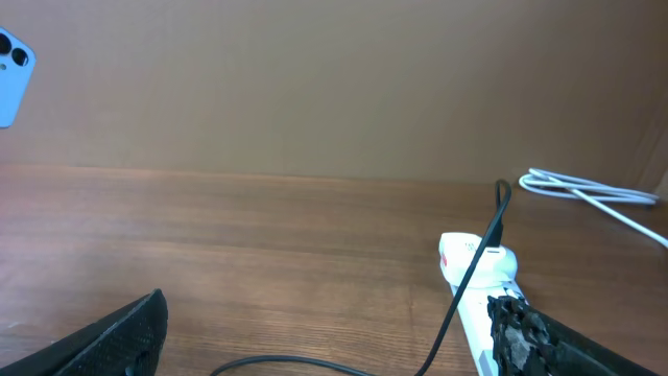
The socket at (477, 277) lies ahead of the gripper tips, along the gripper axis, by 19.8 centimeters.
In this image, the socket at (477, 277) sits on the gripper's right.
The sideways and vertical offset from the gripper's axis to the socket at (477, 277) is 14.5 centimeters to the right and 15.0 centimeters down.
